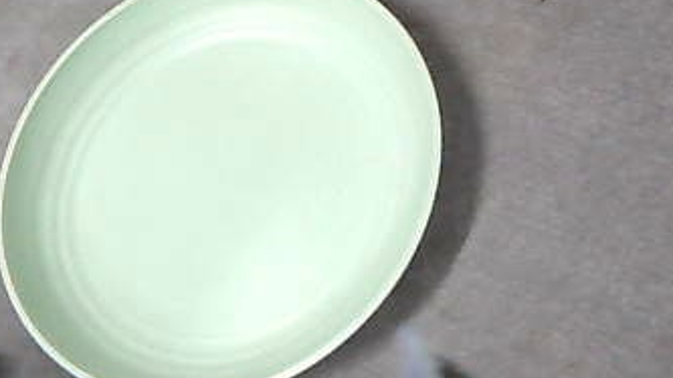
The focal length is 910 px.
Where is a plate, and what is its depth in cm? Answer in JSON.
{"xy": [221, 176], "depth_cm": 39.2}
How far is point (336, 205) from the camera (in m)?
0.366
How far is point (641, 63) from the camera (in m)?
0.347
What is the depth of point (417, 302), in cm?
34.5
